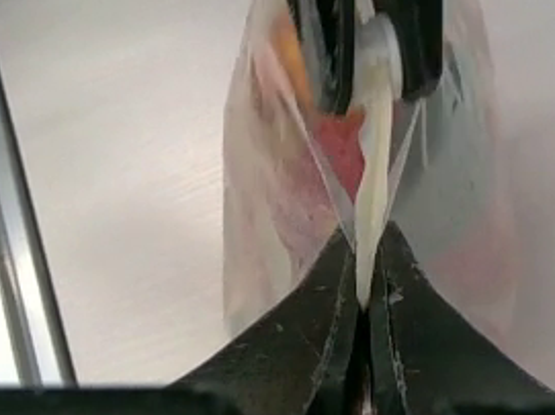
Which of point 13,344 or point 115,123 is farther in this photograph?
point 115,123

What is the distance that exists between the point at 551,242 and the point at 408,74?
28.0 cm

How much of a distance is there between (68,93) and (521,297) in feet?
0.883

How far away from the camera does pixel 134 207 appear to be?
429 mm

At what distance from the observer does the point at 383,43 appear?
0.131 metres

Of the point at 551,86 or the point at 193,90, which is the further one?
the point at 193,90

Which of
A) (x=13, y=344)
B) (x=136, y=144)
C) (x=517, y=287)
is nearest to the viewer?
(x=517, y=287)

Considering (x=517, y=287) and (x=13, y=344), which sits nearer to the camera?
(x=517, y=287)

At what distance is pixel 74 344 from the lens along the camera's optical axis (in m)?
0.404

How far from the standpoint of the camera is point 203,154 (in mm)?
434

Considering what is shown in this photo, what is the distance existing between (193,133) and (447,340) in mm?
359

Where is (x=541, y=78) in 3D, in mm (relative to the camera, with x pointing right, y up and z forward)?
(145, 70, 423)

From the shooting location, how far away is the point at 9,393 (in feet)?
0.122

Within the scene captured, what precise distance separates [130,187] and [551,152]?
0.726 ft

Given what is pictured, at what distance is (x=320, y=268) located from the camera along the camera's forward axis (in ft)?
0.393

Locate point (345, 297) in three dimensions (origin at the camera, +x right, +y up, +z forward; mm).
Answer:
(9, -12, 107)

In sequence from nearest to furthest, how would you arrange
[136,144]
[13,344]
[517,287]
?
1. [517,287]
2. [13,344]
3. [136,144]

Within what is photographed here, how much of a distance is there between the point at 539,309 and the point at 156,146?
21.6cm

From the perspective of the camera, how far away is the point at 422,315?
0.327 feet

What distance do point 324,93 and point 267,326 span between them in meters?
0.052

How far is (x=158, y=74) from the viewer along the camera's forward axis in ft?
1.504

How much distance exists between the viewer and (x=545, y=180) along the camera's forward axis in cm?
40.0

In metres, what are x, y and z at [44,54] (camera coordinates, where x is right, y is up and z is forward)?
(-0.133, 0.089, 0.475)
